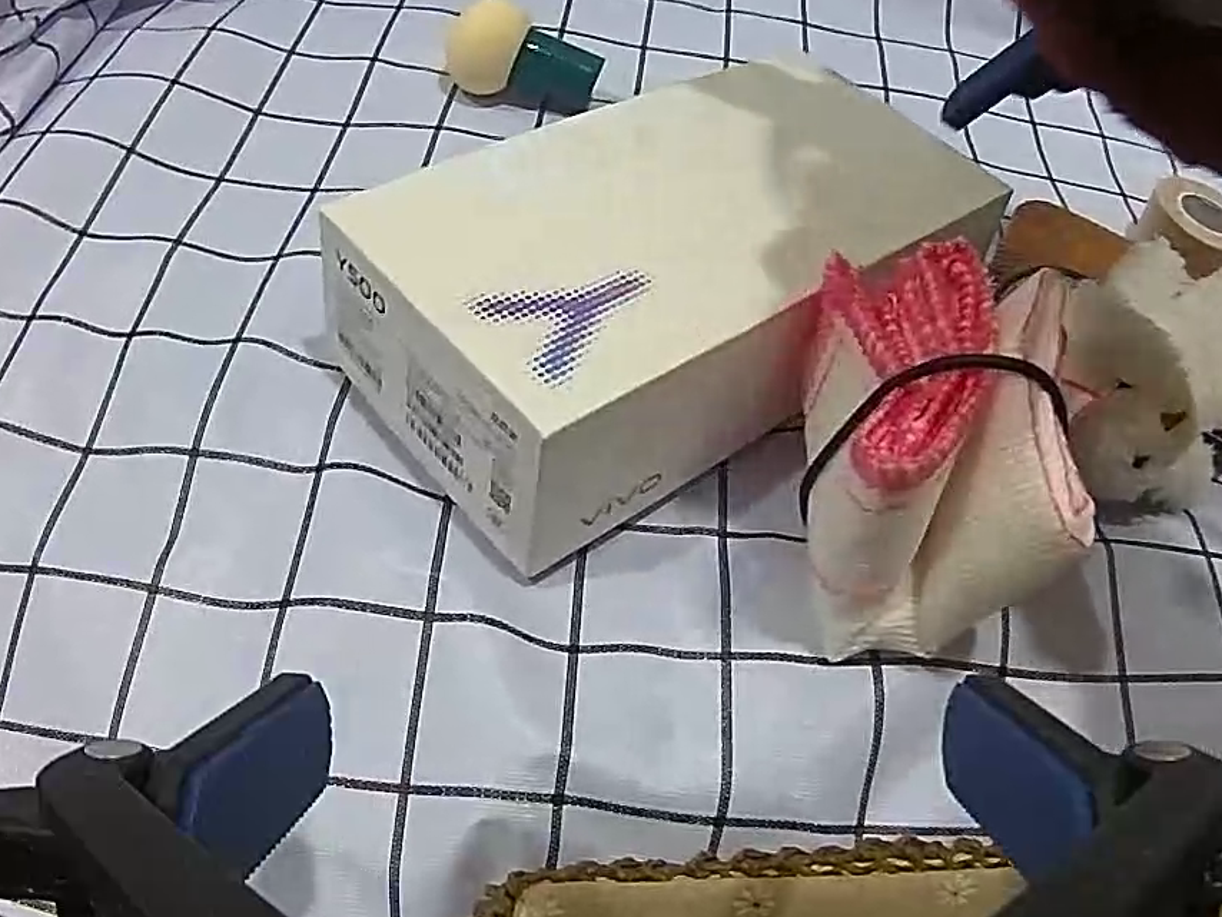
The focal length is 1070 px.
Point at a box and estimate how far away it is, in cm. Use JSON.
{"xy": [574, 311], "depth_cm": 23.6}
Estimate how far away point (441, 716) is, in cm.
22.2
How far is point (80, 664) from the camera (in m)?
0.22
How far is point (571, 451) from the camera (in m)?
0.22
